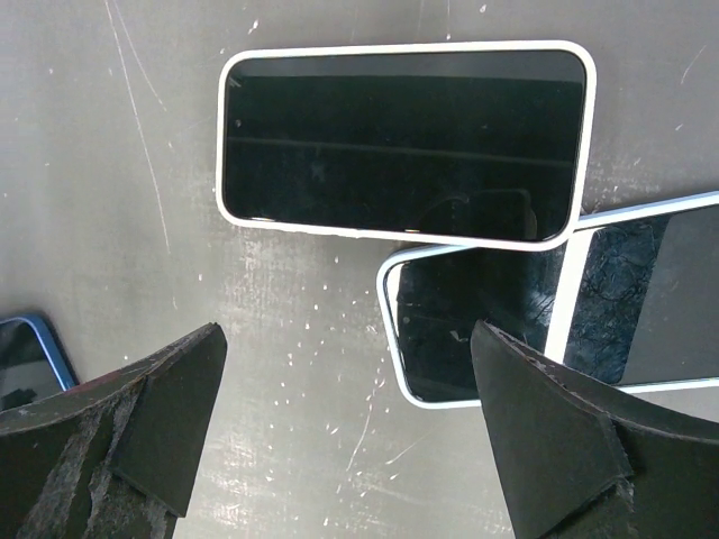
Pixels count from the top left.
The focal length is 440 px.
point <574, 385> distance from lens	9 cm
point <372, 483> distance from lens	24 cm
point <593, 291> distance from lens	18 cm
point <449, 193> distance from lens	17 cm
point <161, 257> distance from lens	24 cm
